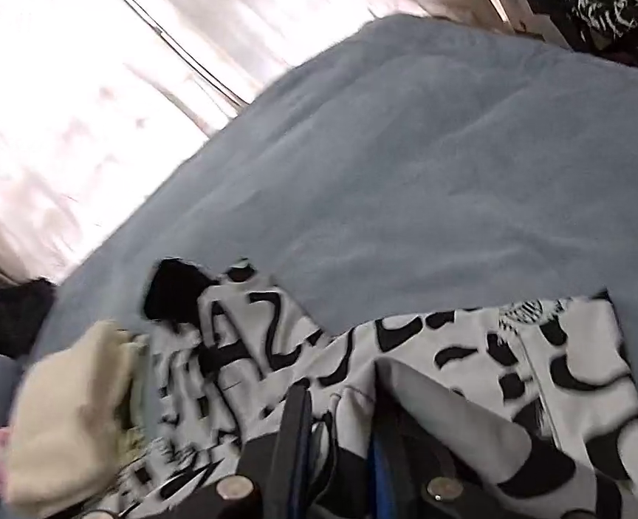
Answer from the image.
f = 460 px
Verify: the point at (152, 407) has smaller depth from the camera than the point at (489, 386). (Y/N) N
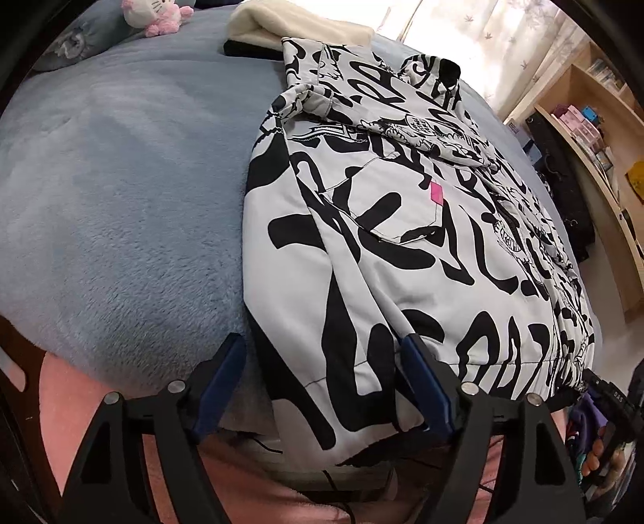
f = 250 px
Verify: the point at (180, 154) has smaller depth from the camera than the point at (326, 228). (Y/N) N
